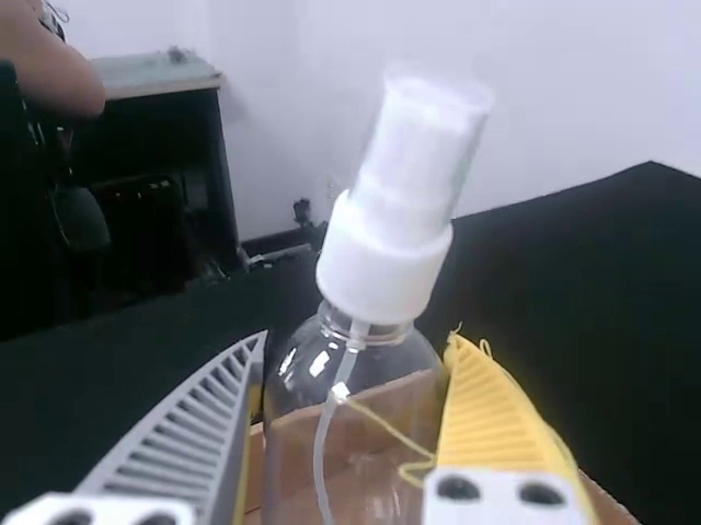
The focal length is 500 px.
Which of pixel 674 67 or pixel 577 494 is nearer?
pixel 577 494

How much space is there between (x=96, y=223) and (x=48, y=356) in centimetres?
57.2

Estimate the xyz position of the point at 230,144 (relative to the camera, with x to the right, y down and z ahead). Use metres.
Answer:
(-0.362, -0.379, 1.686)

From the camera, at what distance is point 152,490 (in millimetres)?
79

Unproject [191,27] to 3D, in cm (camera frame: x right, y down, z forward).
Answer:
(-45.2, -70.7, 154.4)

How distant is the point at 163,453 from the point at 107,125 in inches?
65.52

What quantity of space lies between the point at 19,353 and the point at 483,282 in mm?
387

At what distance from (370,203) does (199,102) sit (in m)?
1.606

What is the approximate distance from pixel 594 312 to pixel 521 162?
499 mm

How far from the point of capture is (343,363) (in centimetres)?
10.8

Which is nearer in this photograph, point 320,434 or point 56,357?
point 320,434

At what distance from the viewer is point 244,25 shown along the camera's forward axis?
150.0cm

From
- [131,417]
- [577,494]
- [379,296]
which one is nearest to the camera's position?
[577,494]

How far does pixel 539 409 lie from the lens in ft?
1.038

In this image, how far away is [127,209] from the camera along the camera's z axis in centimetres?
155.6

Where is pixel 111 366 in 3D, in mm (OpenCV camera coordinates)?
(-165, 80, 365)

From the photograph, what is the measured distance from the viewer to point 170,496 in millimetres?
79

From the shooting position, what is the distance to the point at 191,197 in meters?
1.729

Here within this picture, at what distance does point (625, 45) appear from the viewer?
635mm

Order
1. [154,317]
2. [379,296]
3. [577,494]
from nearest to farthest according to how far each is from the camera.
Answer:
1. [577,494]
2. [379,296]
3. [154,317]

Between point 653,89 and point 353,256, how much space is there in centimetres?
67.9

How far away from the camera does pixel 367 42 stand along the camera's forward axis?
118.3 centimetres
